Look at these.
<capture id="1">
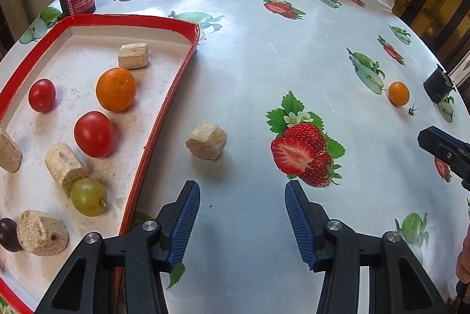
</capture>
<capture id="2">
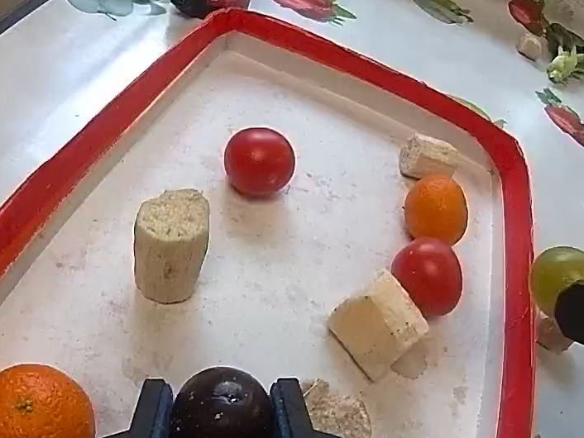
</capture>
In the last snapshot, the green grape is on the right.
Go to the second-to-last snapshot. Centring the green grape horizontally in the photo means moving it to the right.
